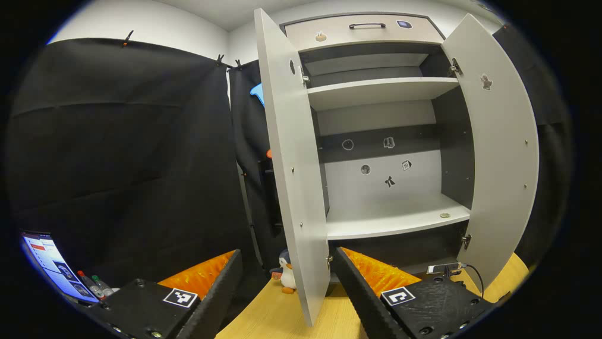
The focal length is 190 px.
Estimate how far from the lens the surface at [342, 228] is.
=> 54.3 centimeters
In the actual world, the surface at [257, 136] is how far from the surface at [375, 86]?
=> 104.8 centimeters
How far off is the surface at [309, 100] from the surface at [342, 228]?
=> 47.4 centimeters
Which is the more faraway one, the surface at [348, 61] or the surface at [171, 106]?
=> the surface at [171, 106]
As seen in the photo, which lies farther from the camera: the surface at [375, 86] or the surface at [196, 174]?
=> the surface at [196, 174]
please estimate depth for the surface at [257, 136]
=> 137.2 centimeters
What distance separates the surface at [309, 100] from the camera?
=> 58.8 centimeters
